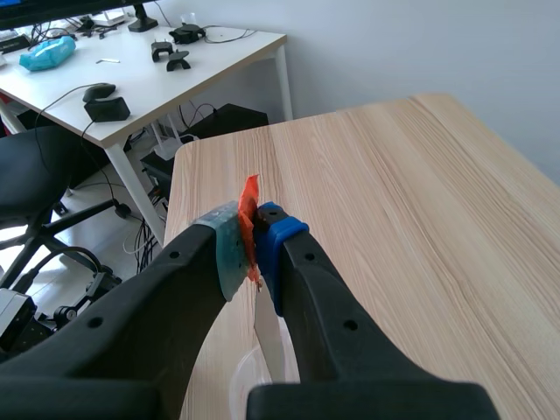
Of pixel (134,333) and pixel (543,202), pixel (134,333) is higher.
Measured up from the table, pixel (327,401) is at 0.341 meters.
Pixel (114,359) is 0.331 meters above the table.
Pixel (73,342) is 0.336 meters above the table.
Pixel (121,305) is 0.331 meters above the table.
